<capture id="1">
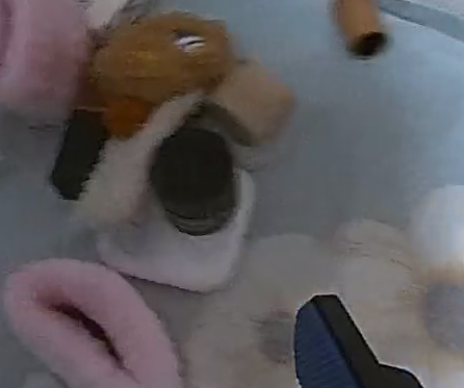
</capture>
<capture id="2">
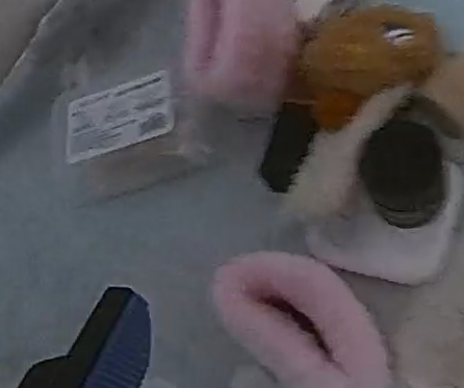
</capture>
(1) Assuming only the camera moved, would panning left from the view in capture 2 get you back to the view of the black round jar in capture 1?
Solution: No
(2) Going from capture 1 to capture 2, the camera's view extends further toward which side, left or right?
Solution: Left
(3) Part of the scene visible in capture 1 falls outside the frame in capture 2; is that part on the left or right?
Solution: Right
